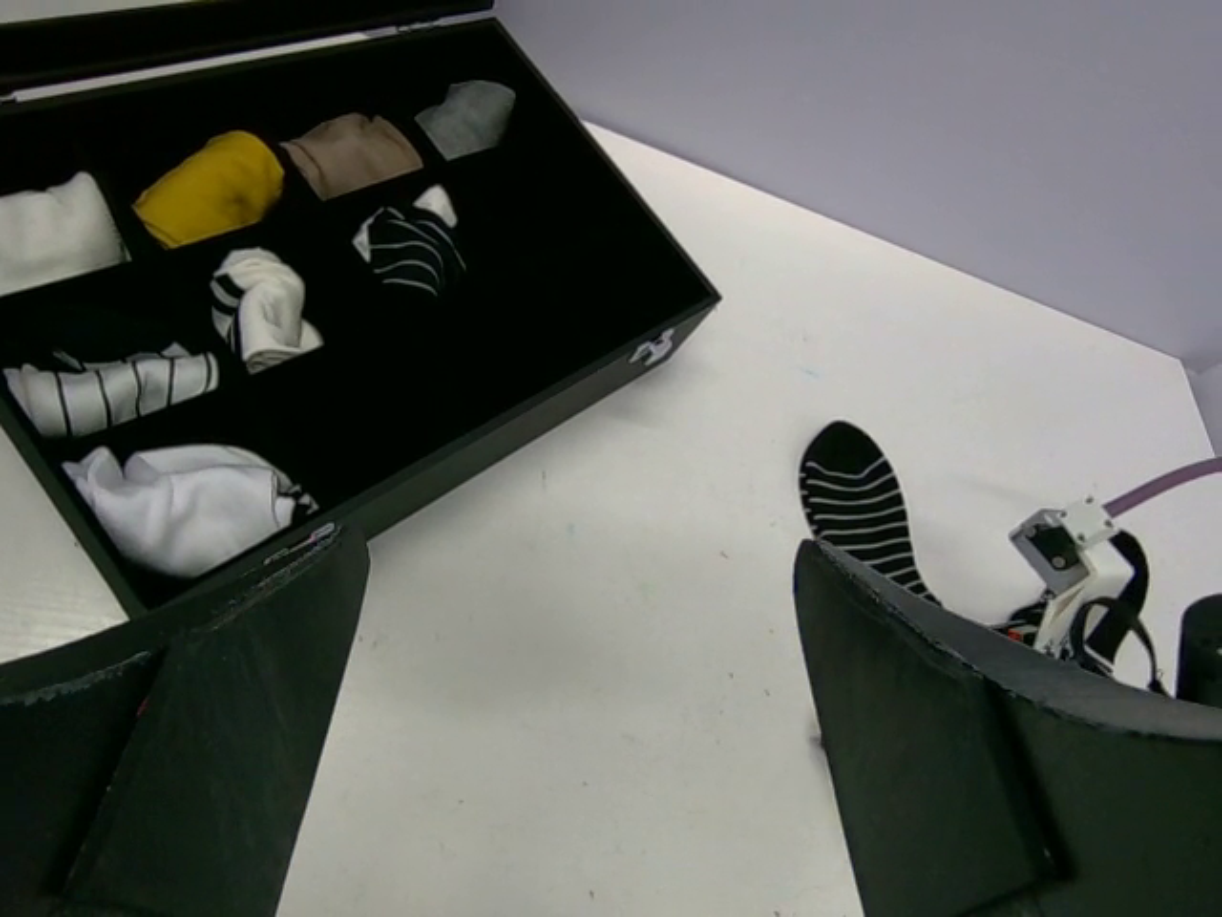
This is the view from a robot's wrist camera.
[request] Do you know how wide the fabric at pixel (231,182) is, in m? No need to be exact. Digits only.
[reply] 0.04
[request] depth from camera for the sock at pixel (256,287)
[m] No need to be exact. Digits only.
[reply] 0.38
